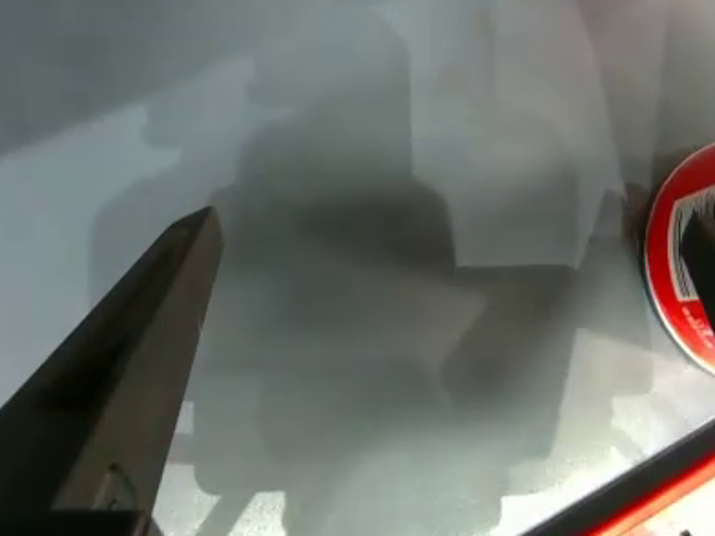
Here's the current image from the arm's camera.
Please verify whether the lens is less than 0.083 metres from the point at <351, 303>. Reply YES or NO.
NO
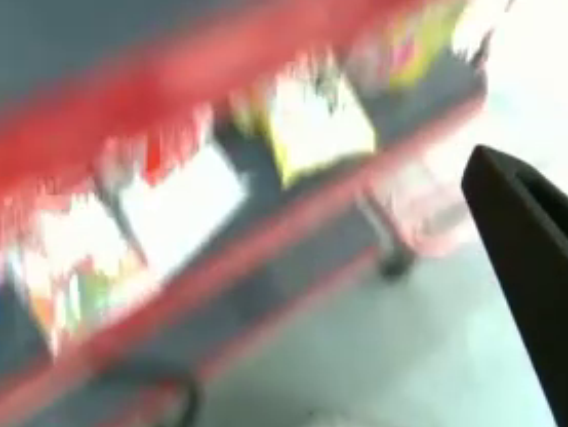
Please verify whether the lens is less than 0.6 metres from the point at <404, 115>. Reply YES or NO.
NO
